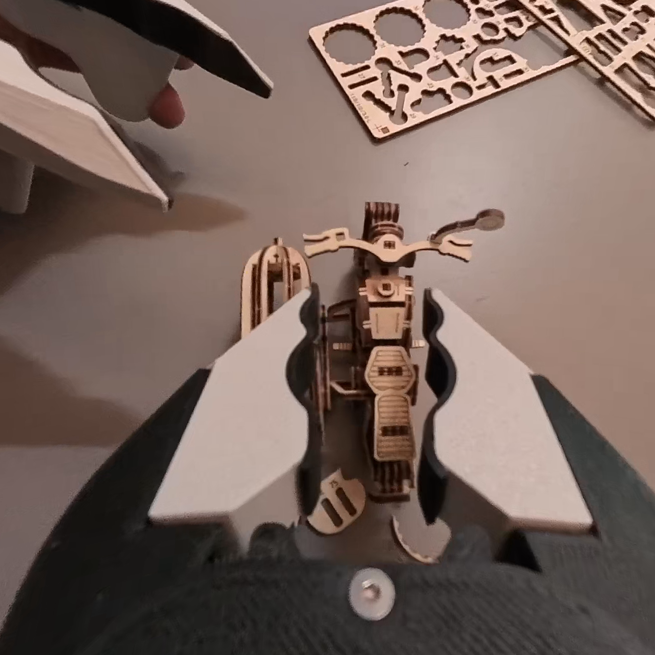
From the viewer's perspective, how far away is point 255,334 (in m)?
0.11

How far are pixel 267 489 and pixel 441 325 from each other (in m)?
0.07

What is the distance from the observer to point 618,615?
0.05 m

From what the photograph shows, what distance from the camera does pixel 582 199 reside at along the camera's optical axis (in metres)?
0.21

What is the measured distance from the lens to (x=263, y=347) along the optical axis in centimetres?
10.3

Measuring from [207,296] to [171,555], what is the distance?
6.19 inches

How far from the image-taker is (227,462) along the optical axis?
0.07 m

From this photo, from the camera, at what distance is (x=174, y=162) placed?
0.23 meters

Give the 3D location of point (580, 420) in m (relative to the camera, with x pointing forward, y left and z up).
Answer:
(0.075, -0.052, -0.019)

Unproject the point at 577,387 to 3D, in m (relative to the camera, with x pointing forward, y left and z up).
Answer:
(0.185, -0.128, -0.030)

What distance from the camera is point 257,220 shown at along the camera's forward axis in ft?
0.71

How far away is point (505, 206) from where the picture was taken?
0.21 m

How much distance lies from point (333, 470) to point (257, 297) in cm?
8.7

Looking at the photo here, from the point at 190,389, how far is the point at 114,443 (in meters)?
0.12

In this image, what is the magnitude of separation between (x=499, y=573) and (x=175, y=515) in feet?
0.16

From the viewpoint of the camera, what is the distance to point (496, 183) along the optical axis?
0.715 feet

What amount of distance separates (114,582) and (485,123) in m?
0.27

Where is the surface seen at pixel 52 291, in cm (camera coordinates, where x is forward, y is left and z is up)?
(20.9, 13.2, 1.8)
